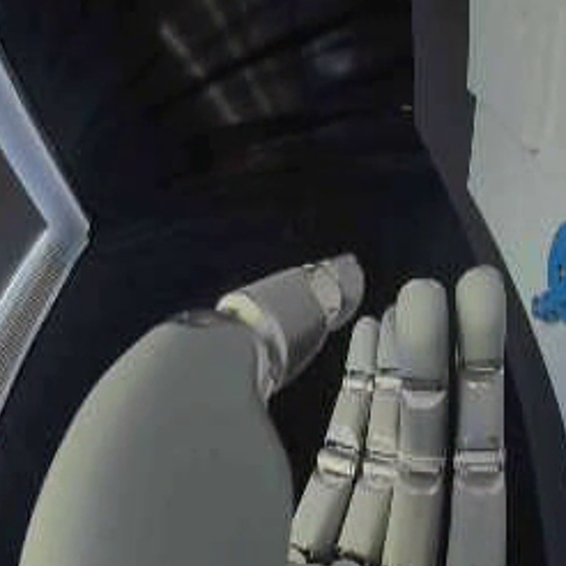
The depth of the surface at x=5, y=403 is 1.11 m.
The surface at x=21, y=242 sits 1.33 m from the camera.
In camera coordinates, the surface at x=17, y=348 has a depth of 1.21 m.
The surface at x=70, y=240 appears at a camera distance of 1.64 m.
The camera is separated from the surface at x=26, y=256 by 1.35 m.
